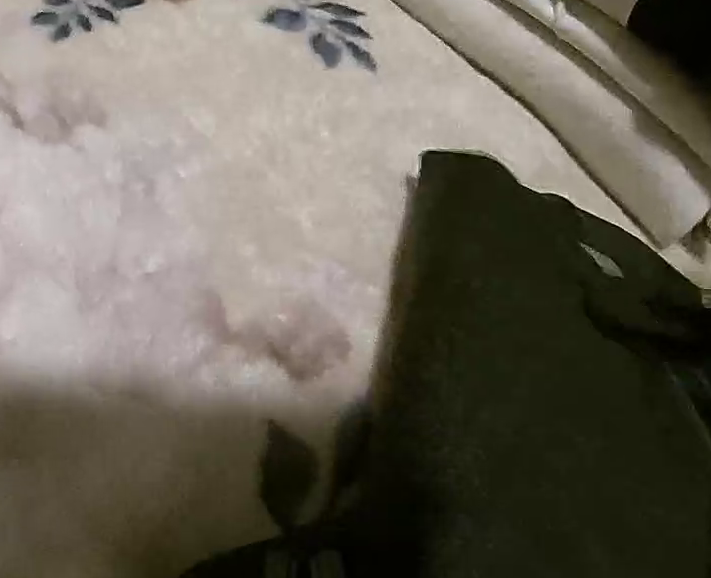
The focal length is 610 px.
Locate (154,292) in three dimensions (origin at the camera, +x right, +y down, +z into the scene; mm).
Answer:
(-48, 0, 140)

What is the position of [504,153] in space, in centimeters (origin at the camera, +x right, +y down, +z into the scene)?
(6.4, -6.0, 25.1)

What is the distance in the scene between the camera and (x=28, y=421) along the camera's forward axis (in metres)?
0.111

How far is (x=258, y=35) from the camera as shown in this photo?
0.671 ft

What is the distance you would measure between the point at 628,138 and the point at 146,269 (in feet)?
0.759

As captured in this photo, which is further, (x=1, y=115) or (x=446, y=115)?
(x=446, y=115)

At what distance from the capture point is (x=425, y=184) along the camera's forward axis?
20.8 centimetres

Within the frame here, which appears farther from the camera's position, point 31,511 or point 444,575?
point 444,575

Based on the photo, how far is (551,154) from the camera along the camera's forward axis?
0.274m

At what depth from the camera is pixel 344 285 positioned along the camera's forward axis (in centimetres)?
17.2

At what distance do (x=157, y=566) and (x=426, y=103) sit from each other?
0.197m

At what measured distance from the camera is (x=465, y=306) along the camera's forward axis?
0.180m

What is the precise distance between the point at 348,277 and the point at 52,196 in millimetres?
85

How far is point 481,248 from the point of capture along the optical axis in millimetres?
198

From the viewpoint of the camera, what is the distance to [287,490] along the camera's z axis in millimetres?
135

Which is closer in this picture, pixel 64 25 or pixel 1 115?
pixel 1 115

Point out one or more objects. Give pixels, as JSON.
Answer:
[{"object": "dark garment", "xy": [540, 452]}]
